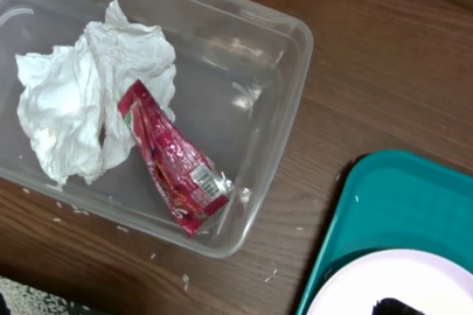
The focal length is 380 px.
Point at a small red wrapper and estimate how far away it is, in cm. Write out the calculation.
Position in the image: (173, 161)
Endpoints: (118, 106), (214, 214)
Apparent size = √((214 - 118)² + (214 - 106)²) = 144 px
Actual size ≈ 13.0 cm
Distance = focal length · actual size / apparent size = 380 · 13.0 / 144 = 34.3 cm
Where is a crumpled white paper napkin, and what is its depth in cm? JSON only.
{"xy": [80, 103], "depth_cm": 34.9}
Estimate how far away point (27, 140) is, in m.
0.37
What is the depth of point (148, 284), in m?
0.35
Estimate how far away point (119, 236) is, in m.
0.36
